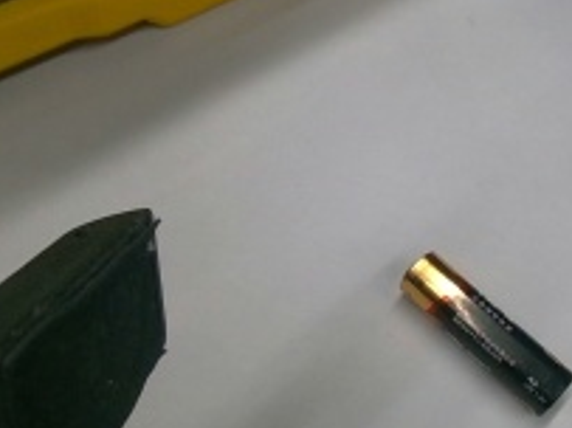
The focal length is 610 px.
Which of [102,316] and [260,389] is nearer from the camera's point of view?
[102,316]

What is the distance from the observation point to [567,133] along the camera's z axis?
20.3cm

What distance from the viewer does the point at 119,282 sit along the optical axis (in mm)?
83

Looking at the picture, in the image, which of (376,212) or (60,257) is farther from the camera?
(376,212)

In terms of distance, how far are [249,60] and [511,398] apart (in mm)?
143

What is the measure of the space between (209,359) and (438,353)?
0.192 feet

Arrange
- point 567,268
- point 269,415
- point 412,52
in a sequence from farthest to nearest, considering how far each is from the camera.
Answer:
1. point 412,52
2. point 567,268
3. point 269,415

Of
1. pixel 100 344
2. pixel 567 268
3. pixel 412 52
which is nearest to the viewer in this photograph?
pixel 100 344

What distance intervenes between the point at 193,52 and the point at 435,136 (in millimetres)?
92

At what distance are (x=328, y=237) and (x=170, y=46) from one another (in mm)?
98

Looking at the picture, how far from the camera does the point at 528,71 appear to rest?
0.726ft

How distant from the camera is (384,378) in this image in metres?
0.154

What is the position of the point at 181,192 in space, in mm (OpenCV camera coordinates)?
(-30, -6, 187)

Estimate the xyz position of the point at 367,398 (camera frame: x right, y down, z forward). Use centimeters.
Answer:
(2.1, 4.6, 15.1)

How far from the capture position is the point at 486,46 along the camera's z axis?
0.750 feet

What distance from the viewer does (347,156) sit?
0.196 meters

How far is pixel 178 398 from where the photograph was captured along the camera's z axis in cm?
15.2

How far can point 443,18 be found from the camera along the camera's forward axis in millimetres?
238

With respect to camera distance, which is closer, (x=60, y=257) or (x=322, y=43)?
(x=60, y=257)

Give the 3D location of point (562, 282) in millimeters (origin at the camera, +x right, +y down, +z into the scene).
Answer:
(80, 20, 168)

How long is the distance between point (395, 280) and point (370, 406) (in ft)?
0.120

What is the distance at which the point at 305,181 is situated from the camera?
190mm

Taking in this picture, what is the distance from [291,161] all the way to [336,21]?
0.074m
